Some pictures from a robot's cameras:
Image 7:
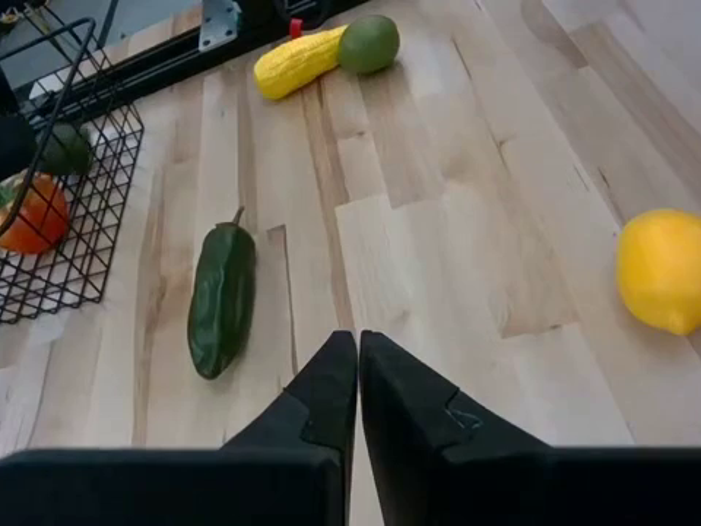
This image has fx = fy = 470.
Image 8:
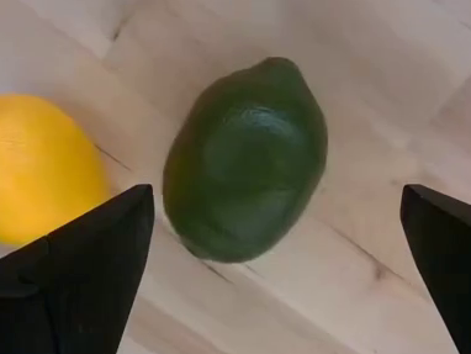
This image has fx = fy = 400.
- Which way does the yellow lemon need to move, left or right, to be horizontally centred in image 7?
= left
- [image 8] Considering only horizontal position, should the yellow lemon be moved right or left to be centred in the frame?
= right
